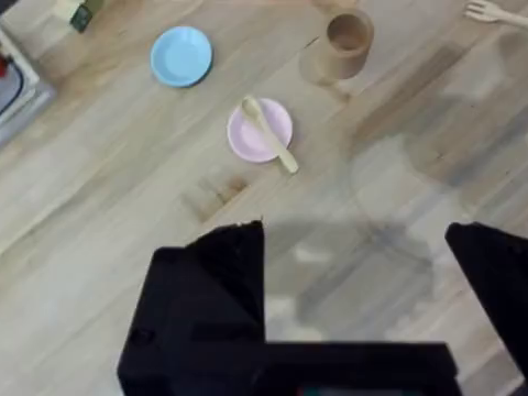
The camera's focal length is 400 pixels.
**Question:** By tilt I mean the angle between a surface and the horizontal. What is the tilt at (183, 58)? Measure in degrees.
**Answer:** 2 deg

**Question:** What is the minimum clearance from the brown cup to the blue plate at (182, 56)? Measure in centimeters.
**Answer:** 13 centimetres

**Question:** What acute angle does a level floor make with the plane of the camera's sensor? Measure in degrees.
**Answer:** 10 deg

